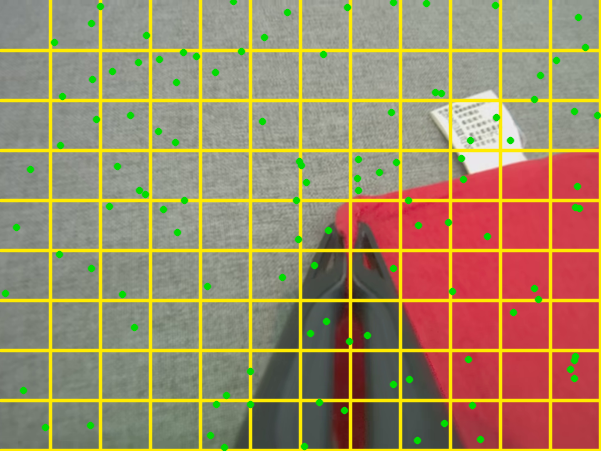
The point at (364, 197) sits 3.8 in from the camera.
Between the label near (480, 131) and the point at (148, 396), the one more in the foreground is the point at (148, 396).
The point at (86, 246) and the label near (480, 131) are 5.3 in apart.
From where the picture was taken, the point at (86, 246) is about 3.8 in away.
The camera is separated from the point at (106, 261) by 3.7 in.
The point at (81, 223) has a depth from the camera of 3.9 in.
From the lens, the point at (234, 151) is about 4.1 in away.
